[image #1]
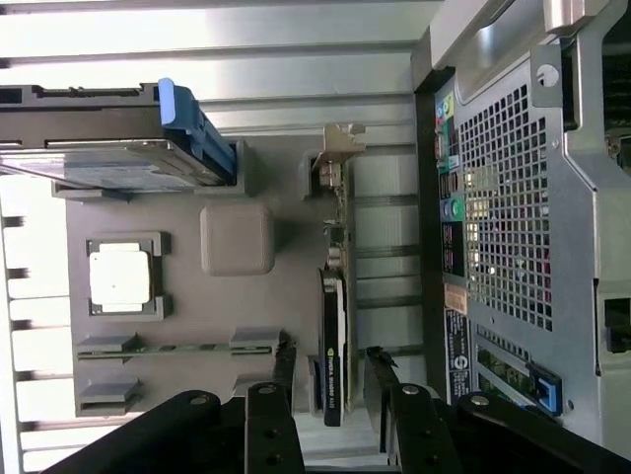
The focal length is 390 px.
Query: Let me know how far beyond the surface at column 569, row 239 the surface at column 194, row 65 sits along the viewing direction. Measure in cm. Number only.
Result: 14.7
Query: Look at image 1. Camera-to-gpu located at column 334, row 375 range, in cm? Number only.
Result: 22.6
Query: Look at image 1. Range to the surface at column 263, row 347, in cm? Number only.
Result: 27.4
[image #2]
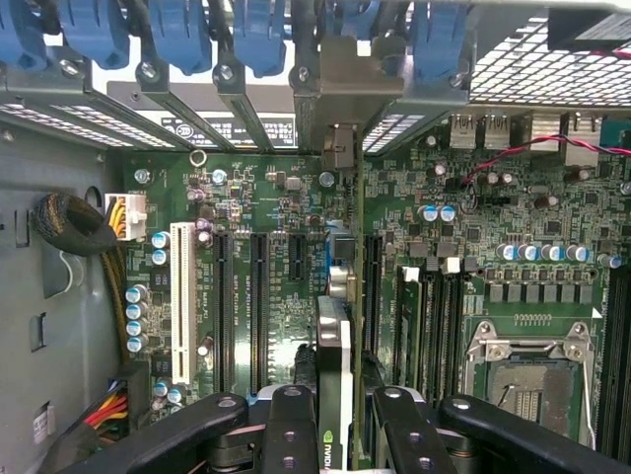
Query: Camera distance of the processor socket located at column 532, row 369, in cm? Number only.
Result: 22.3
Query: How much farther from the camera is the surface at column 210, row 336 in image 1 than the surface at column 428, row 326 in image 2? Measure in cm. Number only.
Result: 7.9
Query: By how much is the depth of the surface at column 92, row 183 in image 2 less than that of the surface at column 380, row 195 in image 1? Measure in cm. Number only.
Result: 11.3
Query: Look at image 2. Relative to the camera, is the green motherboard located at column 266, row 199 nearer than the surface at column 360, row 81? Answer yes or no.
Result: No
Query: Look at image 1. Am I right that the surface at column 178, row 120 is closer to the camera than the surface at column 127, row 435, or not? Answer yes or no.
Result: No
